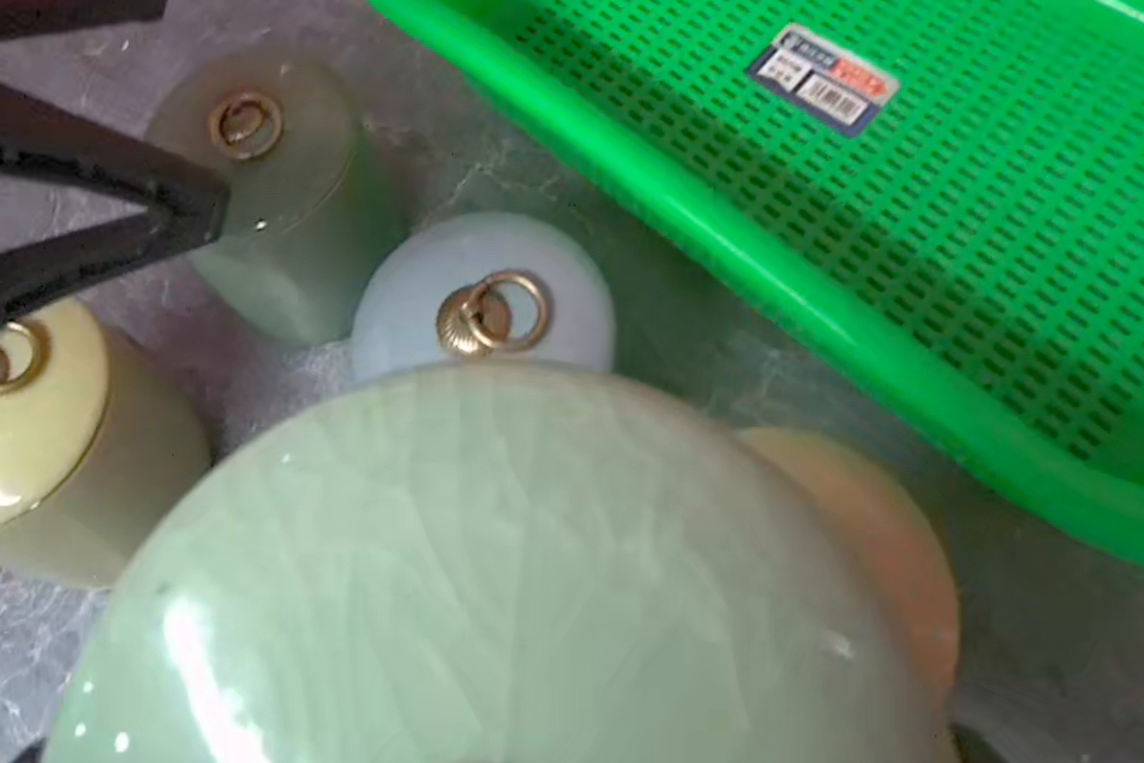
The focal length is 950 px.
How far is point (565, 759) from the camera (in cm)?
7.0
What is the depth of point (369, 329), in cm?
28.8
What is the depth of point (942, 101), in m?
0.390
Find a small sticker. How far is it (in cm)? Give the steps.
Pixel: (809, 71)
Opposite edges: (771, 45), (879, 113)
Apparent size = sqrt((879 - 771)^2 + (113 - 45)^2) = 128 px
Physical size ≈ 5.3 cm
Depth = focal length * physical size / apparent size = 950 * 5.3 / 128 = 39.3 cm
